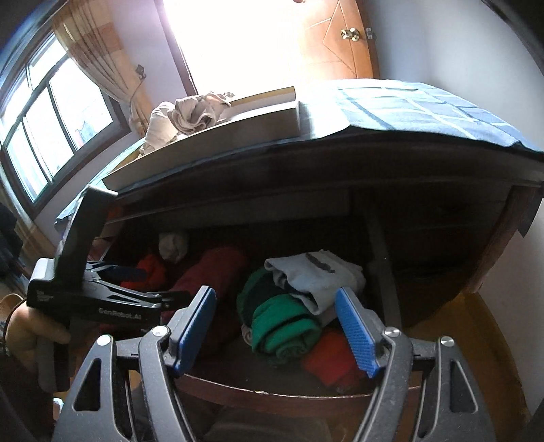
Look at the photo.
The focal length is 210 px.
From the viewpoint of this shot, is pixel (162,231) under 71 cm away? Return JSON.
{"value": true}
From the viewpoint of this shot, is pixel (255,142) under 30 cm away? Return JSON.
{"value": true}
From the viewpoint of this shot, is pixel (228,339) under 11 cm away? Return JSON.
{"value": false}
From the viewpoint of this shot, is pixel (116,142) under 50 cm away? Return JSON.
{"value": false}
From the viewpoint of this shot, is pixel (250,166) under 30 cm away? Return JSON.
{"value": true}
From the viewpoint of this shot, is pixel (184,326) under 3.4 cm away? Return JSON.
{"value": false}
